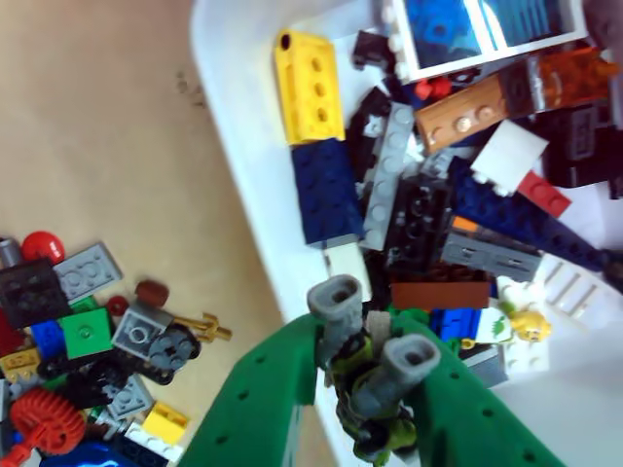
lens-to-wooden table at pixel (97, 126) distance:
186 mm.
